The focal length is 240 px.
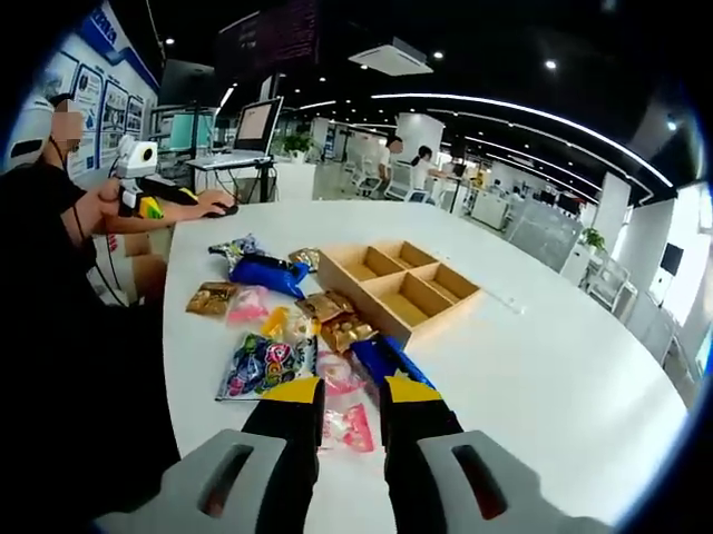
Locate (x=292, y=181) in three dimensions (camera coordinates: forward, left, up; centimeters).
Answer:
(200.6, 55.0, 82.5)

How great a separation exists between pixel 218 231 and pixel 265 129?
49.4cm

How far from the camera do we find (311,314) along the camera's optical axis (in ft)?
0.949

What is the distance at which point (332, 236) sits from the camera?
55.9cm

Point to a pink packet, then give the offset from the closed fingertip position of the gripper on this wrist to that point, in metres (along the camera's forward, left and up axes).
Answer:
[348, 425], offset (0.033, 0.015, -0.070)

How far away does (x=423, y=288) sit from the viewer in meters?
0.346

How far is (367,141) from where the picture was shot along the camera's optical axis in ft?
16.319

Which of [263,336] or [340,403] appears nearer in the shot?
[340,403]

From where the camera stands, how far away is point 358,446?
146mm

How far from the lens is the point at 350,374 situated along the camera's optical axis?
215mm

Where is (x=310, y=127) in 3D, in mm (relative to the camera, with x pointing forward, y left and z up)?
(5032, 1052, 3617)

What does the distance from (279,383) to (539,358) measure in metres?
0.393

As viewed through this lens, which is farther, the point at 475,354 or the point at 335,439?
the point at 475,354

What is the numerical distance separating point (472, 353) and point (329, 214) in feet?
1.868

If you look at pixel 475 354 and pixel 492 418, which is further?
pixel 475 354

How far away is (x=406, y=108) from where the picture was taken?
465.5cm

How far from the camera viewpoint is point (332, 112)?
504.8 cm

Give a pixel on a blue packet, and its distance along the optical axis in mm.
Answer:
(384, 358), 218 mm

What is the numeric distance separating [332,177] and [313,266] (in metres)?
4.790

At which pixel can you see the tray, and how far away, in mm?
[403,287], 372 mm
